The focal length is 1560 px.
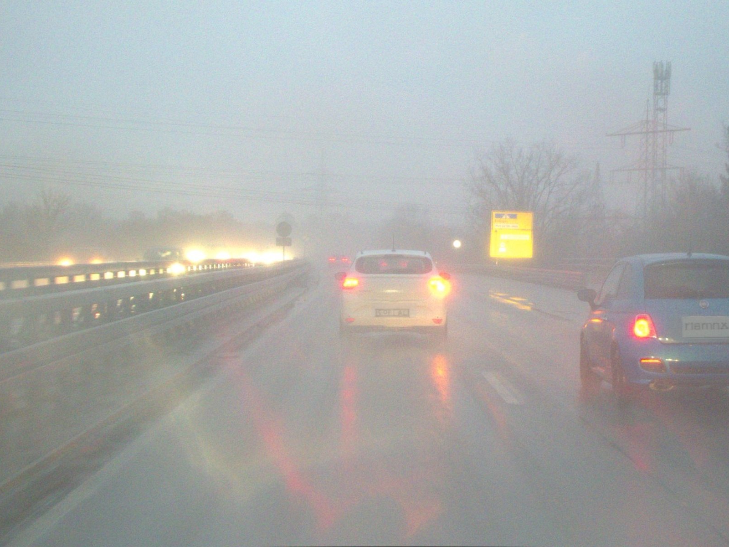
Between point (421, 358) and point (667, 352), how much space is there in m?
9.98

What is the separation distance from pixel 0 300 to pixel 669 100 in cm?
799

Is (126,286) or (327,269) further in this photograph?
(126,286)

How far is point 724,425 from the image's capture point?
13.5 metres

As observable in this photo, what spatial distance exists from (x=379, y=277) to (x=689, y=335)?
33.3ft

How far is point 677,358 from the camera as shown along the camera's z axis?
13652 millimetres

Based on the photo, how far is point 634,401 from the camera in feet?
44.8

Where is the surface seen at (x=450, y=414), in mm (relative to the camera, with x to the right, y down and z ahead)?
(1281, 2089, 23333)

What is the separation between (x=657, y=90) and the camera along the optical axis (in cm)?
1360

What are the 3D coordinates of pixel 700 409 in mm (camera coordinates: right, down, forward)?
(2938, 1177, 13599)

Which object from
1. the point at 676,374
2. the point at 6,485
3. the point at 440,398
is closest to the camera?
the point at 6,485

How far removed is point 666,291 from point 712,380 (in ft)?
2.87

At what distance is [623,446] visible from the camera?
44.6 feet

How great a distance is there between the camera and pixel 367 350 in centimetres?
2344

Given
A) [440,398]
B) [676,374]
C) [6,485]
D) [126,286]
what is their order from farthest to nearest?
[126,286]
[440,398]
[676,374]
[6,485]

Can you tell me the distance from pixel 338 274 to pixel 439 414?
8.44ft

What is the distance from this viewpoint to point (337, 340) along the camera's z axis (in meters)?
23.4

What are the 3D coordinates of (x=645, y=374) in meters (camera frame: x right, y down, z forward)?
(2.46, 0.88, 13.65)

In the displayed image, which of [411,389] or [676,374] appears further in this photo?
[411,389]

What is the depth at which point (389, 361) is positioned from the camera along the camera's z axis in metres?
23.4

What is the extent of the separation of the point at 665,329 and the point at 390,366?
9.99m

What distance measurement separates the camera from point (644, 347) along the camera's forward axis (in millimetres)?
13747
